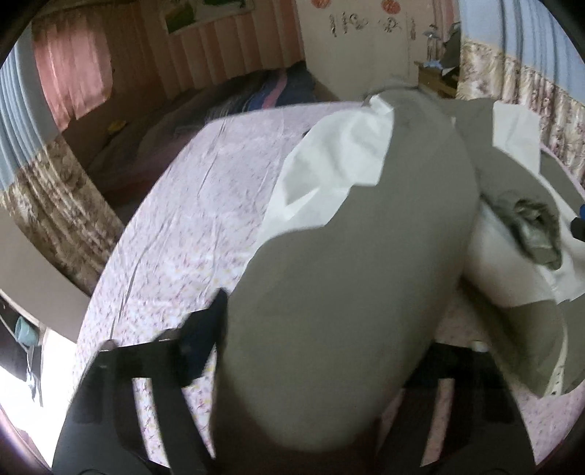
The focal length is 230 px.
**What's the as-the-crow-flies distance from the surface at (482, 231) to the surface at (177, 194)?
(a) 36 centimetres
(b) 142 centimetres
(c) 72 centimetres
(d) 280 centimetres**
(a)

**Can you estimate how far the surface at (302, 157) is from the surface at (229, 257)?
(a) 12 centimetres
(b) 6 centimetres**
(a)

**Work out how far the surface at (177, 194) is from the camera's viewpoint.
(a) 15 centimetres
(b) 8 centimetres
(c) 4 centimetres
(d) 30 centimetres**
(d)

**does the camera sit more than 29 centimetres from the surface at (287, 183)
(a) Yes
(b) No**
(b)

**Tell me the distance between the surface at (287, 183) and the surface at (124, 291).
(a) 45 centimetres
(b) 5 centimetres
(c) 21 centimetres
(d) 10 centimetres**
(c)

